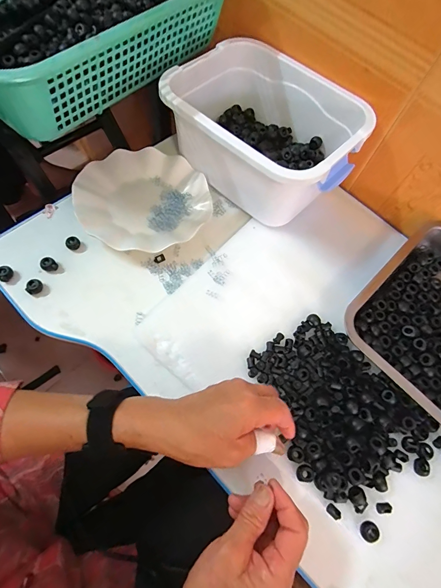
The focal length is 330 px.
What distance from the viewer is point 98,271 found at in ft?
1.43

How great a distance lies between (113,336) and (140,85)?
12.94 inches

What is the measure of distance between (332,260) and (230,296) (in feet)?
0.54

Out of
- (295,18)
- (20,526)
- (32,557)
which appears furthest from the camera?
(295,18)

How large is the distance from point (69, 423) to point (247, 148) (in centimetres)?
33.5

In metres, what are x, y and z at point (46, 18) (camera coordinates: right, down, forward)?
(-0.220, -0.349, 0.418)

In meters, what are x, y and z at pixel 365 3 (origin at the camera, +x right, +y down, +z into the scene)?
(0.172, -0.345, 0.391)

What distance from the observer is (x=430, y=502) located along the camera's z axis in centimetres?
35.5

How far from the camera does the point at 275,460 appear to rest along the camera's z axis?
37.7 cm

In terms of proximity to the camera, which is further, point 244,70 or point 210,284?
point 244,70

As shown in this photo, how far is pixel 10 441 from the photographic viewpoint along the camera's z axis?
267 millimetres

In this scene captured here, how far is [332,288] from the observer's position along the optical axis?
0.46 m

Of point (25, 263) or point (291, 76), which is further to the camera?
point (291, 76)

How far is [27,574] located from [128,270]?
1.074 ft

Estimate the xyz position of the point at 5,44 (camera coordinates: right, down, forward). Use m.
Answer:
(-0.259, -0.300, 0.397)

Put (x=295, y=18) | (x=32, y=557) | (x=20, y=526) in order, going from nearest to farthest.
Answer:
(x=32, y=557) → (x=20, y=526) → (x=295, y=18)

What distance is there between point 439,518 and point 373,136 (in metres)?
0.47

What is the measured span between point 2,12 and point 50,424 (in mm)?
522

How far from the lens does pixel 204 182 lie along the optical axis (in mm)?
490

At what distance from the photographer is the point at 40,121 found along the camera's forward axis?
1.178ft

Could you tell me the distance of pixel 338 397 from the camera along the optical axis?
1.233ft

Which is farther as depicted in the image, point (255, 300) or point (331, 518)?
point (255, 300)

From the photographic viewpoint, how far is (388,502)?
1.137ft
